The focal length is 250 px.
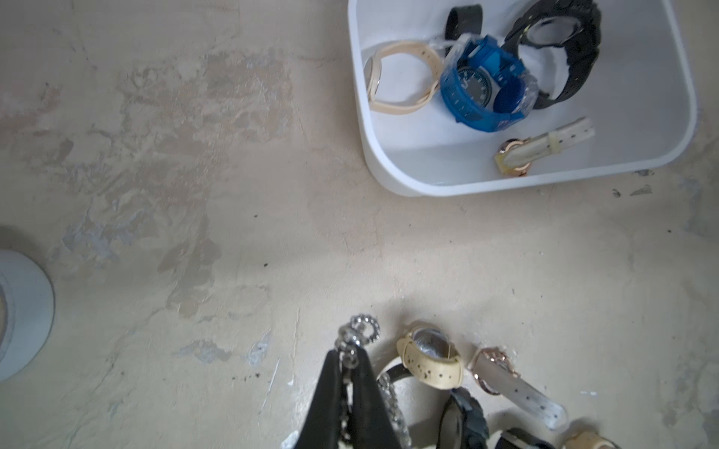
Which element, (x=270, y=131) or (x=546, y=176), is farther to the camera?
(x=270, y=131)

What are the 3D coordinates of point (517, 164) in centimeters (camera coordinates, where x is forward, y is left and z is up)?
(19.7, -13.4, 3.9)

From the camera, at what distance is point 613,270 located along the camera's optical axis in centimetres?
22.9

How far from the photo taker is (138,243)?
19.7 cm

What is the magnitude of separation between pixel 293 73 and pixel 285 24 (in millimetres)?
46

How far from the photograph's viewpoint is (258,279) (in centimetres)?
20.2

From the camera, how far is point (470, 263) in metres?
0.218

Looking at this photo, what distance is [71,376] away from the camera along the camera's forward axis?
0.183 meters

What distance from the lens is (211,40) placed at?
8.71 inches

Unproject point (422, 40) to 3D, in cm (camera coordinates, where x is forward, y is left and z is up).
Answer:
(23.4, -7.1, 15.4)

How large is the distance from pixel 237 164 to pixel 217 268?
8.1 centimetres

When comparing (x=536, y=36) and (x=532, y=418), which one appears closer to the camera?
(x=532, y=418)

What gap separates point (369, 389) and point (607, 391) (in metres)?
0.276

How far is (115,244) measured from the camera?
0.196 metres

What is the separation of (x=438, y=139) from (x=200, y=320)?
24.2cm

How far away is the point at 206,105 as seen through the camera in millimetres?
214

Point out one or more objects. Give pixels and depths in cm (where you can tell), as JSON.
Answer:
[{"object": "translucent blue plastic watch", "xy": [481, 87], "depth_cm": 22.6}, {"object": "cream looped-strap watch", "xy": [397, 78], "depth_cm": 22.7}, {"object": "gold-toned case", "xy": [522, 168]}, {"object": "black rubber watch", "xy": [566, 43], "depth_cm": 22.7}]
